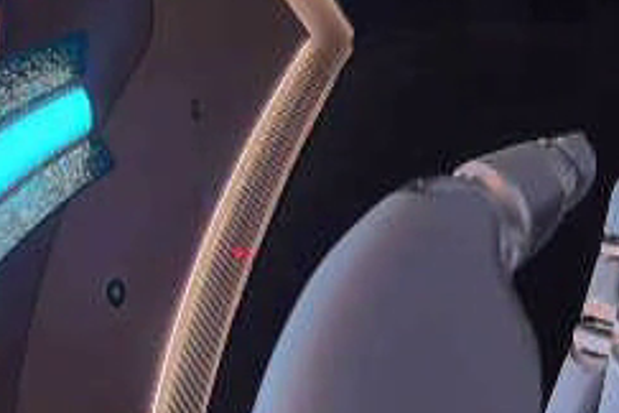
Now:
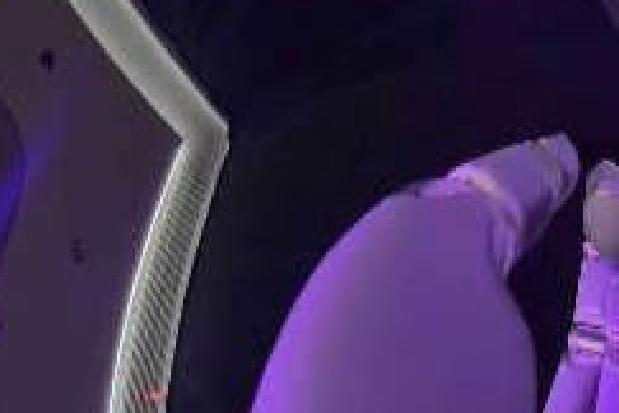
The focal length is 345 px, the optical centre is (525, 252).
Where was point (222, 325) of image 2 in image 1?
[319, 208]
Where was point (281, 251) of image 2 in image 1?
[387, 157]
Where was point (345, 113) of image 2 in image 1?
[469, 46]
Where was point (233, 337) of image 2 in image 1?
[326, 222]
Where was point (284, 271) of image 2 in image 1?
[386, 177]
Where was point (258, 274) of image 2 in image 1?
[361, 172]
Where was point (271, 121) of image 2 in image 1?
[397, 34]
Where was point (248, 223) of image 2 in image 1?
[360, 123]
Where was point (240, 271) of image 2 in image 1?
[345, 165]
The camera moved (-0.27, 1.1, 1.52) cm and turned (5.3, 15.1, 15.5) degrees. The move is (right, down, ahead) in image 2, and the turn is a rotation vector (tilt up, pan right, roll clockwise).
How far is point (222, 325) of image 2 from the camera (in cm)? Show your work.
Match in image 1: (319, 208)
Lens distortion: too large to triangulate
Depth by eye ≈ 82.4 cm
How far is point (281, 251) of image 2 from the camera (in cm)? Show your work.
Match in image 1: (387, 157)
Lens distortion: too large to triangulate
Depth by eye ≈ 87.0 cm
